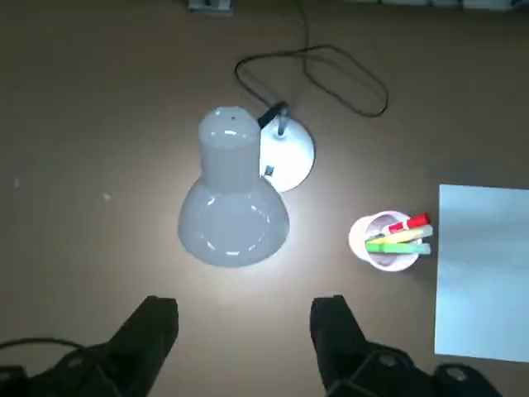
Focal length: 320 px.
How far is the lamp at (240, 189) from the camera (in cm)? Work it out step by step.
Real size ~ 12.8 cm
Endpoints: (224, 266), (256, 121)
Size in pixels = sqrt((256 - 224)**2 + (266 - 121)**2) = 148 px
Distance from the camera = focal length * real size / size in pixels = 320 * 12.8 / 148 = 27.7 cm
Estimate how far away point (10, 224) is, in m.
0.586
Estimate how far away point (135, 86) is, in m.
0.604
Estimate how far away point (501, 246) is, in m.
0.562
